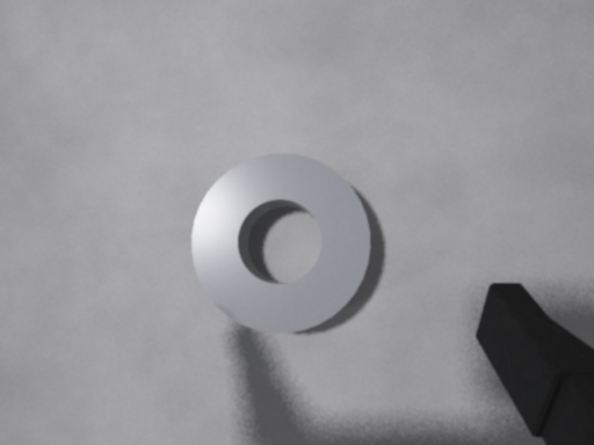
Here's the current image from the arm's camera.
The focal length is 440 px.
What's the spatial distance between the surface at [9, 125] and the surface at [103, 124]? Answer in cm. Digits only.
4.6
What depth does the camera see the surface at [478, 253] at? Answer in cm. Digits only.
17.8
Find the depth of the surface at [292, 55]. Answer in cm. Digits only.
19.4
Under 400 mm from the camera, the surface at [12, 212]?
Yep.
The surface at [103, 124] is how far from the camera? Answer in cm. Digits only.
20.0
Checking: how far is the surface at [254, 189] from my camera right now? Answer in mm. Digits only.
170
